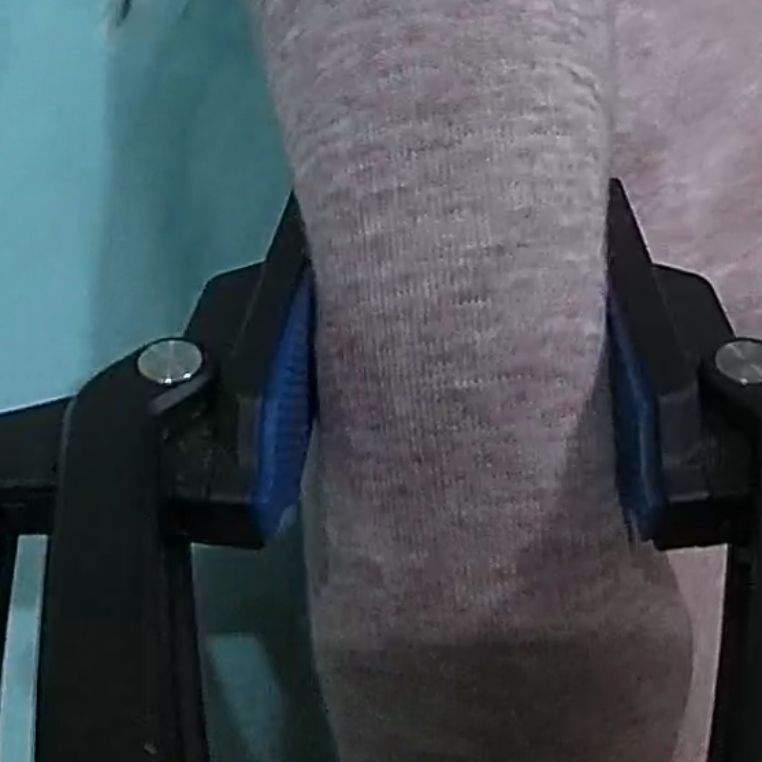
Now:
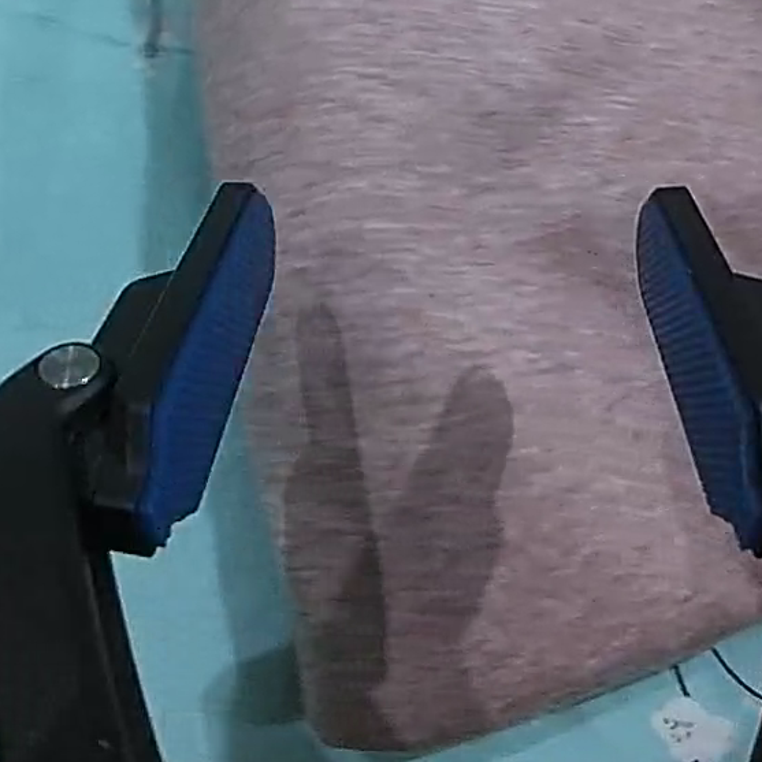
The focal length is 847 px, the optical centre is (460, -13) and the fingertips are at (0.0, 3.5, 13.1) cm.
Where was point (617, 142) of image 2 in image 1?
[722, 209]
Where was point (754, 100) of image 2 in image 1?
out of view
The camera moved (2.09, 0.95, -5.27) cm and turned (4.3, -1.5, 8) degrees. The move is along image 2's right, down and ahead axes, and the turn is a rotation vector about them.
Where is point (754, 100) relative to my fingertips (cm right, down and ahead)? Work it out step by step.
Same point in image 1: out of view, so can't triangulate
Depth by eye ≈ 22.6 cm
Right of the camera ≈ 8.2 cm
Down from the camera ≈ 3.2 cm
From the fingertips = (right, down, depth) − fingertips = (8.2, 3.2, 22.6) − (0.0, 3.5, 13.1) = (8.2, -0.3, 9.5) cm
Between the fingers? no
